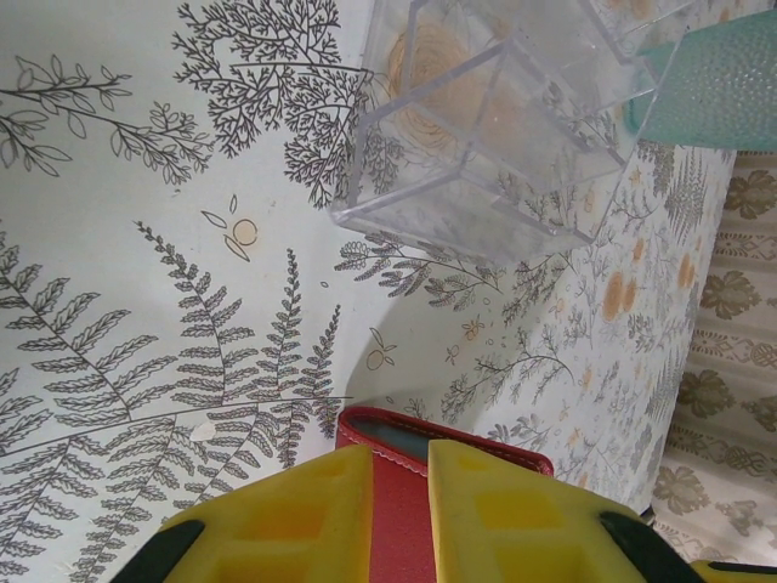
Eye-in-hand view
Q1. In the tool frame, what's the up/down move from the current aim to the red card holder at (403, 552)?
A1. down: 0.061 m

Q2. how far ahead of the gripper tips is the red card holder along its axis
A2. around 0.025 m

